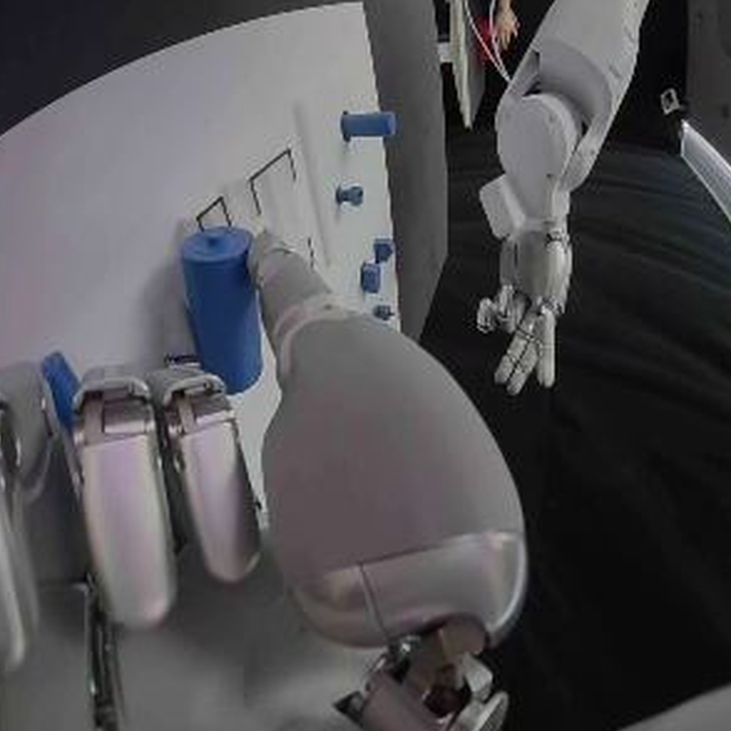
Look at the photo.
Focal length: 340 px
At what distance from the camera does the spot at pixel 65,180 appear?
0.084m
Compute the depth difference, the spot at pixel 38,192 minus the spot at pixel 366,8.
-0.208m
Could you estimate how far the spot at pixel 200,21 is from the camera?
0.122m
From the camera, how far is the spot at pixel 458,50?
1.229m
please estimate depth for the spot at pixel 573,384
0.972m
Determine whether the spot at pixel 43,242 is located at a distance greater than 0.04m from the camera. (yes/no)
yes
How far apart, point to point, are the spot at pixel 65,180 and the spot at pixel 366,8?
0.343m
